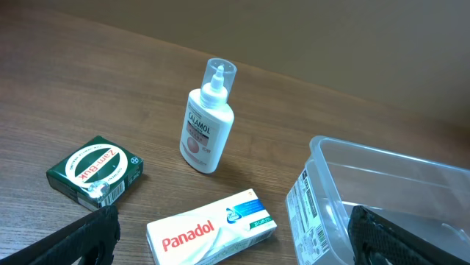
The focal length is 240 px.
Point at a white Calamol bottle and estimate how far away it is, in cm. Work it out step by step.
Location: (209, 117)
Edge pixels: (185, 110), (233, 120)
Apparent size = √((233 − 185)² + (120 − 110)²) = 49 px
Real size ≈ 5.6 cm
Distance = focal length × real size ÷ apparent size = 240 × 5.6 ÷ 49 = 27.4 cm
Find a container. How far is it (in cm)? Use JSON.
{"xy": [413, 188], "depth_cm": 29.5}
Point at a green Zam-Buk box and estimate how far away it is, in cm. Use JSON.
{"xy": [93, 176], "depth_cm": 23.0}
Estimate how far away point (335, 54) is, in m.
0.592
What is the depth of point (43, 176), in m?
0.242
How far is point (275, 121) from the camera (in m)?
0.449
